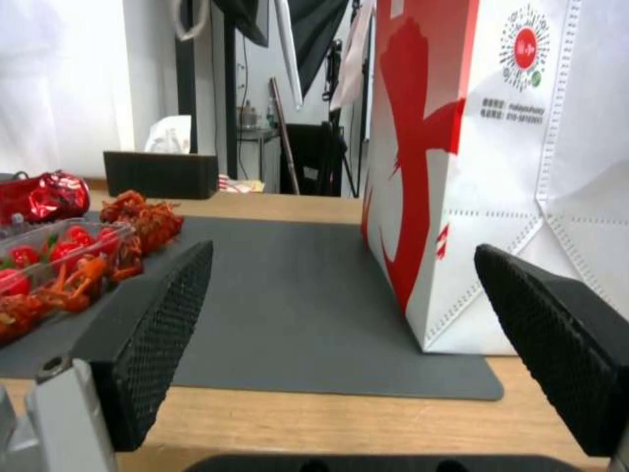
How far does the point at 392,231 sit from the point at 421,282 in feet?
0.25

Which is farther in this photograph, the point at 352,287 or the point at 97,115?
the point at 97,115

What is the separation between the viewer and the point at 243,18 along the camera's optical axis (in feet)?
3.88

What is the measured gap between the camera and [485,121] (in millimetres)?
242

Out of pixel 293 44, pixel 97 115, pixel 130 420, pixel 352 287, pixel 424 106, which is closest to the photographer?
pixel 130 420

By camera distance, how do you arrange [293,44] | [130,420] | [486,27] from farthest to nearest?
[293,44] → [486,27] → [130,420]

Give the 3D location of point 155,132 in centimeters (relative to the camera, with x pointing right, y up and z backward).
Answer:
(-38.6, 19.2, -76.4)

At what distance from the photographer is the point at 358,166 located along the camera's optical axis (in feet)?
8.80

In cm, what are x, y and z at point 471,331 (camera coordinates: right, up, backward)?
(13.6, -6.0, -27.6)

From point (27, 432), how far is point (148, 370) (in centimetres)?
2.3

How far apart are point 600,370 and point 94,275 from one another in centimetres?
38.1

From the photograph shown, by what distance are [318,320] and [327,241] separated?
22.0cm

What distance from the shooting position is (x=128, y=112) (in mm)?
791

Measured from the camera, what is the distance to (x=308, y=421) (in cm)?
21.7

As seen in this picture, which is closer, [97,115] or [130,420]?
[130,420]

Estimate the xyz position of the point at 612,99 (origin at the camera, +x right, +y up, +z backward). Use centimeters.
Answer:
(22.8, 8.1, -24.3)

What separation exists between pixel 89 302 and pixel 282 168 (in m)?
2.58

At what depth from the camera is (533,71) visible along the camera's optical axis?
0.777 ft

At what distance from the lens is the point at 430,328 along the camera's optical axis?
27.5 centimetres

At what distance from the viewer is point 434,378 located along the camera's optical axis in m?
0.25

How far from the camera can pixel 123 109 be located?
779 mm

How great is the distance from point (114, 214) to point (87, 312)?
27.0 cm
